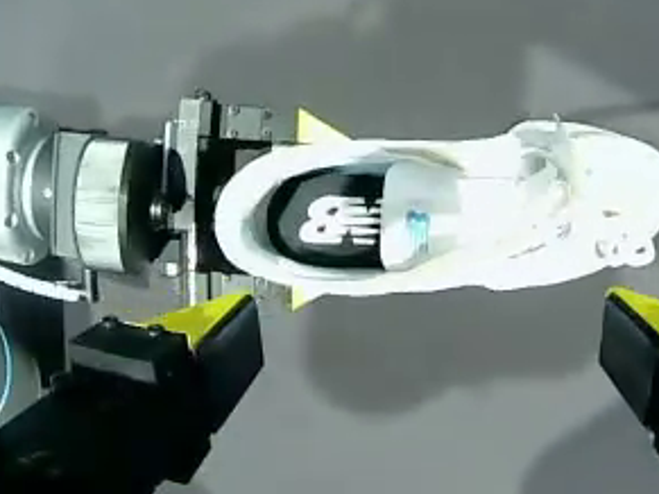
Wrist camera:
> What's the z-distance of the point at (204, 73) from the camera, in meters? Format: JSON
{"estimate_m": 0.325}
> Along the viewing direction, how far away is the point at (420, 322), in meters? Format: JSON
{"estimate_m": 0.339}
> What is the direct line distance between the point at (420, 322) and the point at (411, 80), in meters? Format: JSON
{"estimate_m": 0.171}
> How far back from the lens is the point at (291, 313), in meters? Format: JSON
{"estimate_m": 0.347}
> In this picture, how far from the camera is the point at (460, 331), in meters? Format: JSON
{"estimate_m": 0.337}
